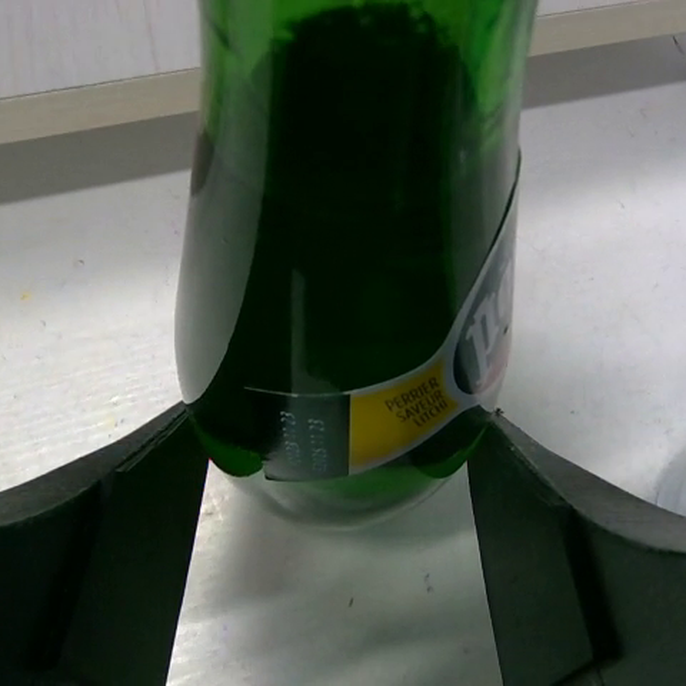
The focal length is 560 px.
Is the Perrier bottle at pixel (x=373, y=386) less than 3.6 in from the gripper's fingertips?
yes

